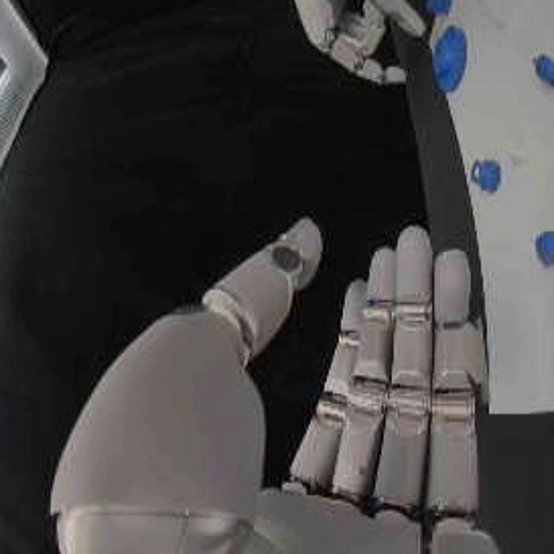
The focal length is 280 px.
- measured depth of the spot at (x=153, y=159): 78 centimeters
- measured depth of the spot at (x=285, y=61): 88 centimeters
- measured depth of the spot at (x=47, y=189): 77 centimeters
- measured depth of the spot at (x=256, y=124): 80 centimeters
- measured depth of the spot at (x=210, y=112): 83 centimeters
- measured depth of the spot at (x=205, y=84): 87 centimeters
